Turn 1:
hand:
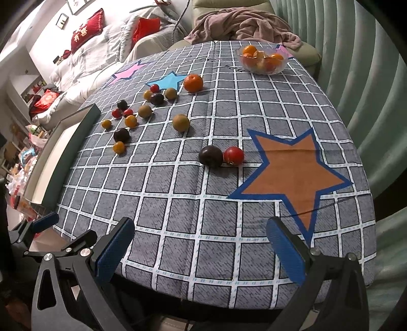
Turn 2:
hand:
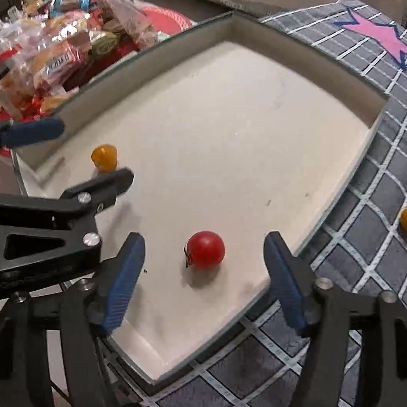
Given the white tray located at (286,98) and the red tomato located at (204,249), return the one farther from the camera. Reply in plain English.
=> The white tray sits farther back.
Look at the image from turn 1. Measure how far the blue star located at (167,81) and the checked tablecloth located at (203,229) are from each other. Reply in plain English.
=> Approximately 357 mm.
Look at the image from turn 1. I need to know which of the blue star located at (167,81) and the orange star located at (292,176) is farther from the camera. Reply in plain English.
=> The blue star, it's more distant.
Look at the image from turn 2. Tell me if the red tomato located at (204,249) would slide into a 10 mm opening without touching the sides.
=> no
